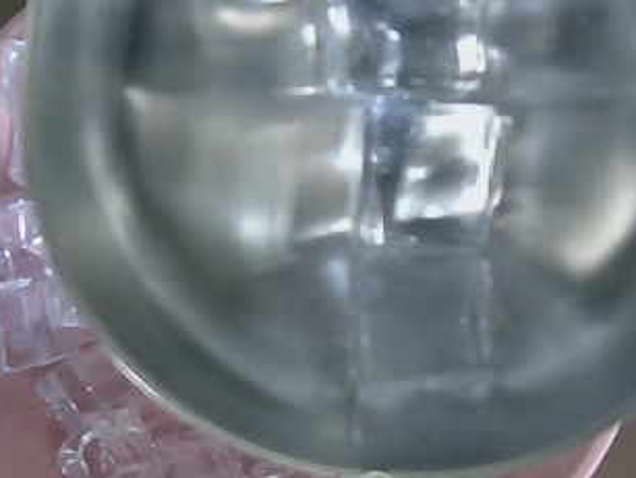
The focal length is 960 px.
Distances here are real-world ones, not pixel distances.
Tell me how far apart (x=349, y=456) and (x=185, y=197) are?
4.2cm

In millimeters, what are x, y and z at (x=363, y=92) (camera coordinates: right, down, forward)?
(6, -20, 134)

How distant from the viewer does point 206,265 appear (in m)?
0.128

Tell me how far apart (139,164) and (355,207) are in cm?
3.0

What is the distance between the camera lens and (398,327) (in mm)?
123

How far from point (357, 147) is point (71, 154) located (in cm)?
3.8

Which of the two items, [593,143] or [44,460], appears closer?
[593,143]

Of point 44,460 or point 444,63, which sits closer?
point 444,63

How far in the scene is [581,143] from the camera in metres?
0.132

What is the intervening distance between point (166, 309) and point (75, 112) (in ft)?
0.095

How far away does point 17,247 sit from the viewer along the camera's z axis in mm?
277

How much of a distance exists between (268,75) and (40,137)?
32 mm

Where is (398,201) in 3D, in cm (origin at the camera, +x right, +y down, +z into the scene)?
(1.1, -0.5, 13.0)

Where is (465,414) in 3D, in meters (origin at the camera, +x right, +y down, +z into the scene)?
(0.018, 0.022, 0.117)

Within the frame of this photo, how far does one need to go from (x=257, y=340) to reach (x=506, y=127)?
4.5cm

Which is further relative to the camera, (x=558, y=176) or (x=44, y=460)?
(x=44, y=460)

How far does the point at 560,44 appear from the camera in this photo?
13.6 centimetres

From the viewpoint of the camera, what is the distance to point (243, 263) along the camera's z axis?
0.128 meters

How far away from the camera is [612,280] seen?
0.410 feet

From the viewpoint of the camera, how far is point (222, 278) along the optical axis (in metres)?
0.127

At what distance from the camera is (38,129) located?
127mm
